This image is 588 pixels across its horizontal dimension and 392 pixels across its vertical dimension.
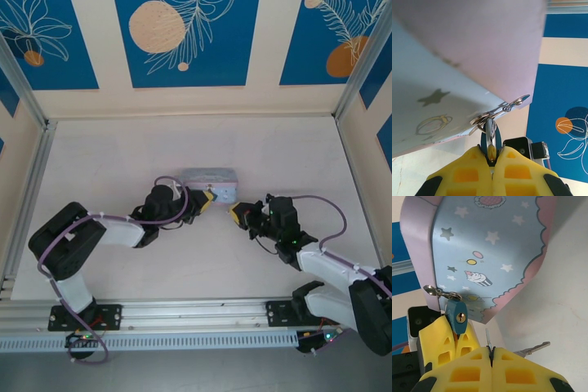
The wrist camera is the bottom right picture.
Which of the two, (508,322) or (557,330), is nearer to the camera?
(557,330)

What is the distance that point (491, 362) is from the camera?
0.075 m

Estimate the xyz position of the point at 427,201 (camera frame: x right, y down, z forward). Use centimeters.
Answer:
(-2.9, -4.3, 8.3)

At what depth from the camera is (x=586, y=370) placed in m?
0.188

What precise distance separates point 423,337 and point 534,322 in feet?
0.546

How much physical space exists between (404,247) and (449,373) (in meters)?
0.798

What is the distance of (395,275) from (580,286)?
858 millimetres

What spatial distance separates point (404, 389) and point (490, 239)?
0.169 m

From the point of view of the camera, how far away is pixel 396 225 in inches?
24.95

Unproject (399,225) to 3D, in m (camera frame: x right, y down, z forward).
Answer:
(-0.325, -0.245, 0.638)

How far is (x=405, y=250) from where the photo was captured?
775 millimetres

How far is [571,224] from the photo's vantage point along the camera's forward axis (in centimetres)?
15.6

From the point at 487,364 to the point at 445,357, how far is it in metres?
0.088

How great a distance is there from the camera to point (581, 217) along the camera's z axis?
0.475 feet

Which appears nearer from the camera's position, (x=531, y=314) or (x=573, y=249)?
(x=573, y=249)

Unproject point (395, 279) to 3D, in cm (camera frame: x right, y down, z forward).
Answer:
(-43.8, -6.5, 83.1)

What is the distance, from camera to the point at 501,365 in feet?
0.237

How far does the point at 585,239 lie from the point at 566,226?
0.024m

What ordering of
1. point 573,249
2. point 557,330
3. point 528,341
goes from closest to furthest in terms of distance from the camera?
point 573,249 < point 557,330 < point 528,341

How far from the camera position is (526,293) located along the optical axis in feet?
0.868

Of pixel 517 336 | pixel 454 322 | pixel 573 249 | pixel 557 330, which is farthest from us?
pixel 517 336

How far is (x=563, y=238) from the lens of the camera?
0.555 ft
